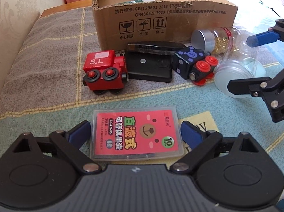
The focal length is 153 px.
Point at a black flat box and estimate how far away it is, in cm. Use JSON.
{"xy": [150, 68], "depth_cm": 19.8}
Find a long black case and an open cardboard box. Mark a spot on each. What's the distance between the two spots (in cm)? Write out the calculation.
Long black case: at (155, 47), depth ≈ 19.9 cm
Open cardboard box: at (164, 20), depth ≈ 20.1 cm
Offset in the image plane ≈ 4.3 cm
Depth offset = 20.1 - 19.9 = 0.2 cm
Total distance = sqrt(offset in the image plane^2 + depth offset^2) = sqrt(4.3^2 + 0.2^2) = 4.3 cm
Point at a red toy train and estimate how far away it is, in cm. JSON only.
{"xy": [102, 74], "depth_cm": 16.3}
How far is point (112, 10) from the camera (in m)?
0.169
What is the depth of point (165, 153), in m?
0.130
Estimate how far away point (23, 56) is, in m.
0.223
